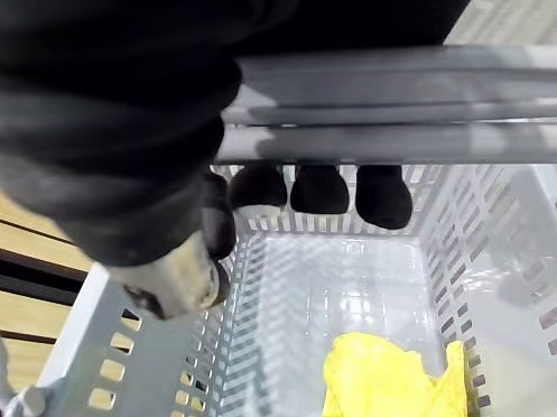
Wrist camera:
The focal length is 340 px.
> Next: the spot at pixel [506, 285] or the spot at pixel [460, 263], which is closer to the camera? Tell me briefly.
The spot at pixel [506, 285], it seems.
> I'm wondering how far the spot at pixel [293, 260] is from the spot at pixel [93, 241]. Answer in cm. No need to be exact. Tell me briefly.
That's roughly 33 centimeters.
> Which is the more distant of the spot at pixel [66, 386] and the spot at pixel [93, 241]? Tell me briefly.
My answer is the spot at pixel [66, 386].
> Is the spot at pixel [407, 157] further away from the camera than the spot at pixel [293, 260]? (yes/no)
no
